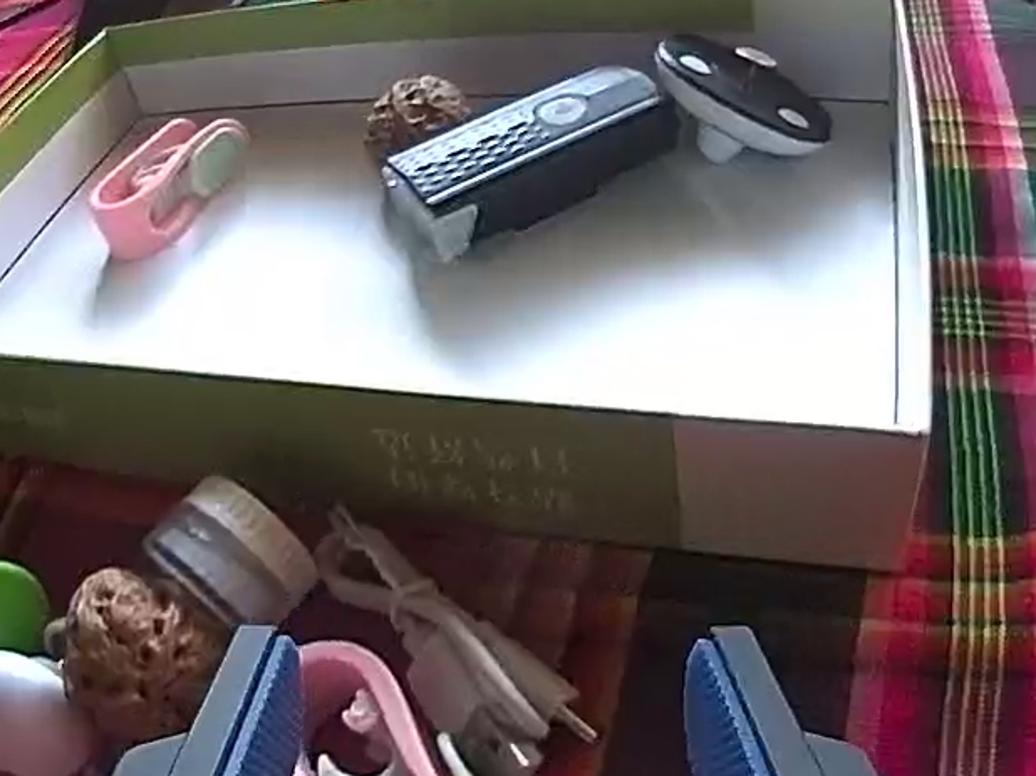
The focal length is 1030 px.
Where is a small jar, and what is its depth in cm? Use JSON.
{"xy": [228, 538], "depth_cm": 16.4}
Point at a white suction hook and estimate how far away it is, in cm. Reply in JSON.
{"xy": [745, 91], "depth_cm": 22.9}
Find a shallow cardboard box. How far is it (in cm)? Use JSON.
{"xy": [795, 471], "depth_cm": 14.8}
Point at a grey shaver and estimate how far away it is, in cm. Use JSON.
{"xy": [525, 151], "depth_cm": 22.6}
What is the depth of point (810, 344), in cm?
19.8
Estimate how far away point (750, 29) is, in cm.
24.6
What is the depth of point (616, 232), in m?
0.234
